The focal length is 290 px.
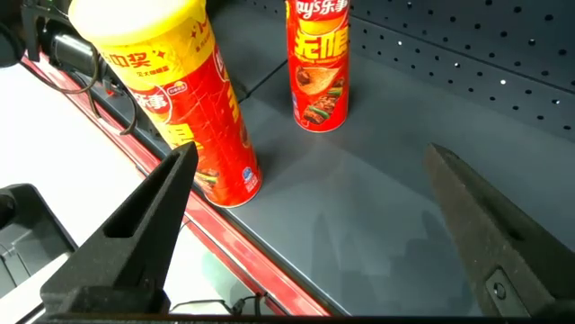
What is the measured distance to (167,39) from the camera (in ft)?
0.493

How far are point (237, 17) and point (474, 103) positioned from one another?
387 millimetres

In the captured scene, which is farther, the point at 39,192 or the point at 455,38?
the point at 39,192

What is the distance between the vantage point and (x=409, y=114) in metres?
0.352

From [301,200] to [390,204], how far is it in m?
0.088

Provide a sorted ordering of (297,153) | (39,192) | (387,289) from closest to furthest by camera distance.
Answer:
(387,289) → (297,153) → (39,192)

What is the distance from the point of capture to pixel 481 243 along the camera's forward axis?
8.5cm

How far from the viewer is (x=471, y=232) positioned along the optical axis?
9.0 centimetres

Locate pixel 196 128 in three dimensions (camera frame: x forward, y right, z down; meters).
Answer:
(0.206, -0.064, -0.025)

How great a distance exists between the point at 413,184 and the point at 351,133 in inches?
3.48

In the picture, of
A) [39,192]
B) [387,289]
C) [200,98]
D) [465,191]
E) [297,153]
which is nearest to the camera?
[465,191]

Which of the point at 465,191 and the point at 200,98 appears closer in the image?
the point at 465,191

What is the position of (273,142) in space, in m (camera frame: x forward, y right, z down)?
(0.350, -0.016, -0.025)

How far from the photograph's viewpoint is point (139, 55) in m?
0.151

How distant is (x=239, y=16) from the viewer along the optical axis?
0.506m

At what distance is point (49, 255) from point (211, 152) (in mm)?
437

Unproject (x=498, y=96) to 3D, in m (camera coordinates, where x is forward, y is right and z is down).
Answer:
(0.333, 0.237, -0.076)

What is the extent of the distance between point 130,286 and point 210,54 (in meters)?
0.145

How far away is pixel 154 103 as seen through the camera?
18.3 cm

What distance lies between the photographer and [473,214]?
0.089 metres

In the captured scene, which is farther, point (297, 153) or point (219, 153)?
point (297, 153)

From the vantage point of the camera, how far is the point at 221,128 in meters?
0.220

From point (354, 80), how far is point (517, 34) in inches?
6.72
